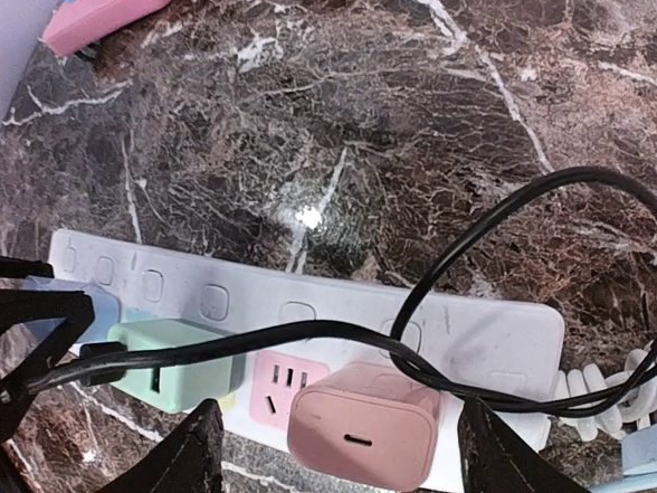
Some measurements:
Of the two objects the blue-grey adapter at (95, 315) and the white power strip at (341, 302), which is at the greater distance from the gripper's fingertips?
The blue-grey adapter.

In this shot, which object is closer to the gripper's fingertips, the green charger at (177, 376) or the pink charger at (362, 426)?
The pink charger.

